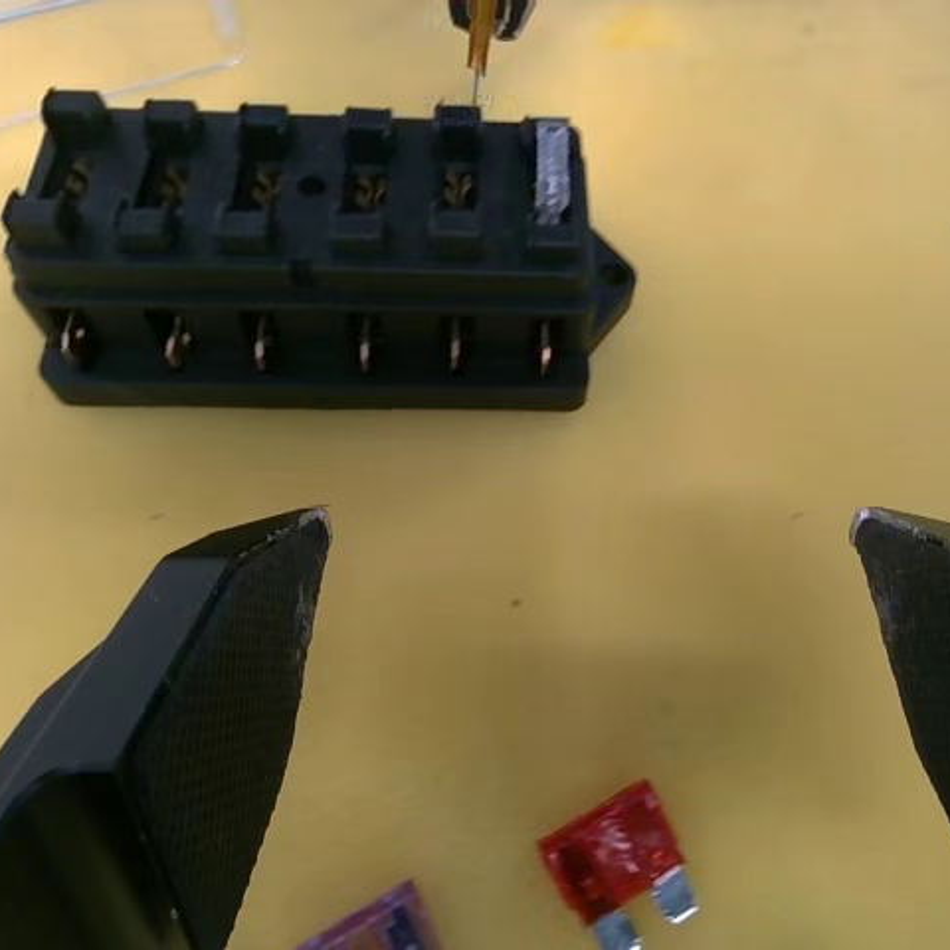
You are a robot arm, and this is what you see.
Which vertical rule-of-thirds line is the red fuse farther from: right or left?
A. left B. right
A
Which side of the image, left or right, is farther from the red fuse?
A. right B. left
B
